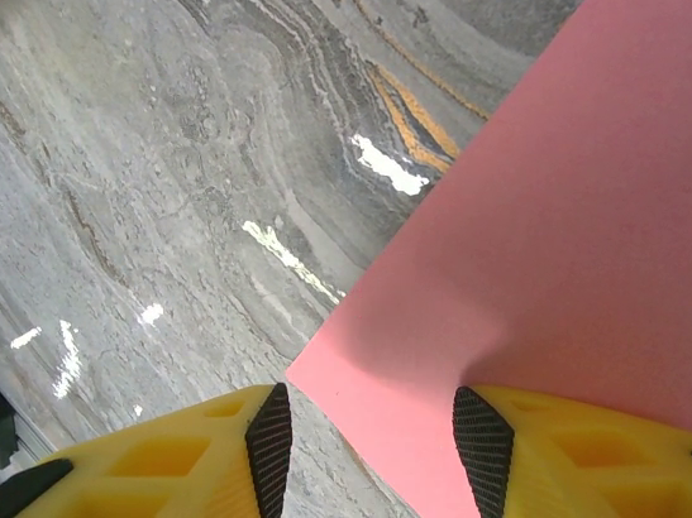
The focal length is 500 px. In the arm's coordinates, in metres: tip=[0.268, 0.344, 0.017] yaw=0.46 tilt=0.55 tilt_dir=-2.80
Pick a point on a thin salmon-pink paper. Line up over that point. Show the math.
Thin salmon-pink paper: at (590, 259)
Where the gripper would land: (399, 381)
Offset right in the picture ≈ 0.032 m
Offset up in the picture ≈ 0.035 m
Picture right, in the arm's axes = (cos(yaw), sin(yaw)) = (cos(0.46), sin(0.46)) = (0.896, 0.444)
Picture up, in the arm's axes = (-sin(yaw), cos(yaw)) = (-0.444, 0.896)
Move = offset right × picture right + offset up × picture up = 0.032 × (0.896, 0.444) + 0.035 × (-0.444, 0.896) = (0.013, 0.046) m
New position = tip + move = (0.268, 0.344) + (0.013, 0.046) = (0.281, 0.390) m
Length of the move = √(0.013² + 0.046²) = 0.048 m
Lined up already (within 0.02 m)? 0.048 ≥ 0.02, so no
